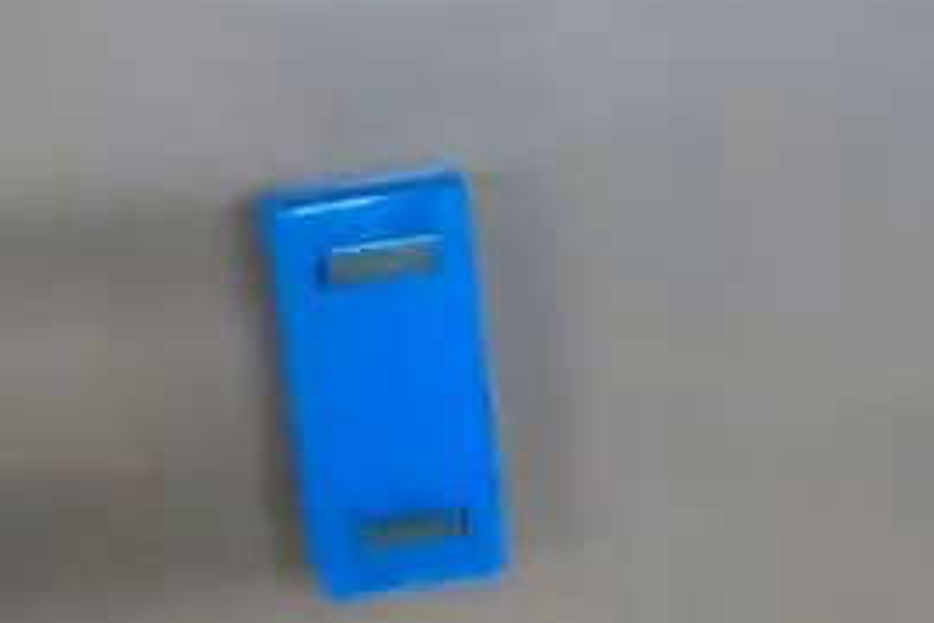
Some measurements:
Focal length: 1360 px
How broad is the blue eraser? Tell me briefly. Around 5.7 centimeters across.
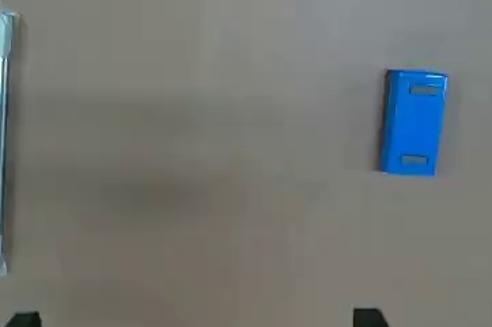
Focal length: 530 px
How broad is the eraser? Tell me briefly. Around 5.9 centimeters across.
